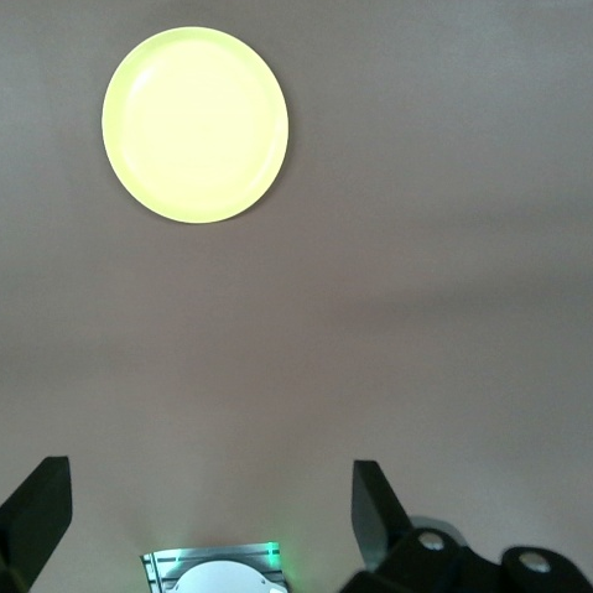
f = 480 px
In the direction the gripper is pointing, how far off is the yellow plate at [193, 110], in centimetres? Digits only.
34.2
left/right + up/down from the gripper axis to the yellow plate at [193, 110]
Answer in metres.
0.041 left, 0.209 up
